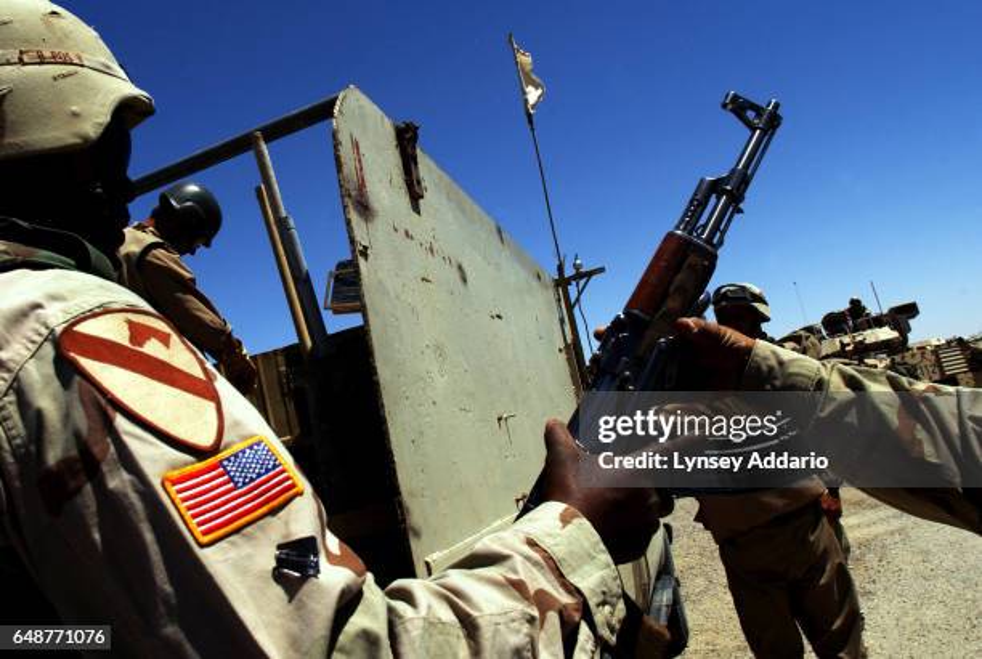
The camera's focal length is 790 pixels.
Q: Figure out the length of the black helmet near column 191, row 210.
A: 0.25 meters
Q: Could you estimate how far the black helmet near column 191, row 210 is from the camera?
A: 3.03 meters
Q: How much distance separates the camera from the soldier wearing helmet near column 177, row 279?
A: 2.64 meters
